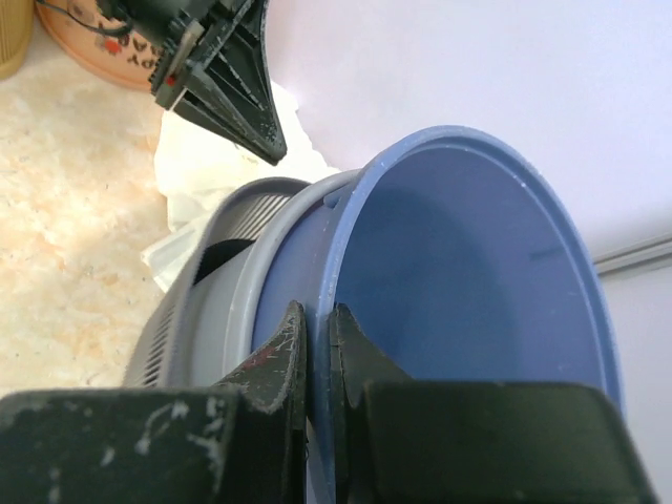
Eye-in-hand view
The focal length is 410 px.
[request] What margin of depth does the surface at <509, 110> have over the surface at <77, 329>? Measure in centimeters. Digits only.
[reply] 11.9
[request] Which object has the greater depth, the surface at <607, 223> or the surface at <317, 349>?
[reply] surface at <607, 223>
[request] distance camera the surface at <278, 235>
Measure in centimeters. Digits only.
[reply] 21.0
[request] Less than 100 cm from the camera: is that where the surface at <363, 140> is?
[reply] yes
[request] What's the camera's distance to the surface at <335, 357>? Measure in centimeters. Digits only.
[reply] 9.4
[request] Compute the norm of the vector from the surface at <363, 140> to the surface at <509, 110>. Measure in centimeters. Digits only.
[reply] 24.5
